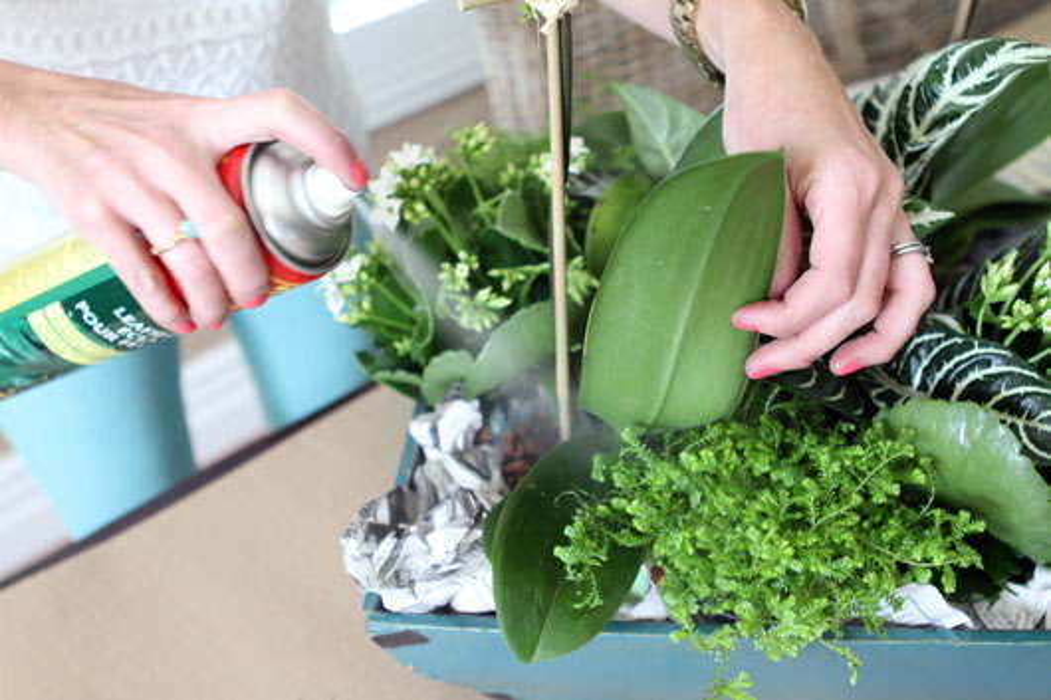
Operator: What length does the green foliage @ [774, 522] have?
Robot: 22.5 cm
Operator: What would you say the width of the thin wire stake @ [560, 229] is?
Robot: 0.6 cm
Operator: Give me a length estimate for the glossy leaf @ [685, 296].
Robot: 16.6 cm
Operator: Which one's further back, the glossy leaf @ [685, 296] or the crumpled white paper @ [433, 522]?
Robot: The crumpled white paper
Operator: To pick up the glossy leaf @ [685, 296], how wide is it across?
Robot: 9.0 cm
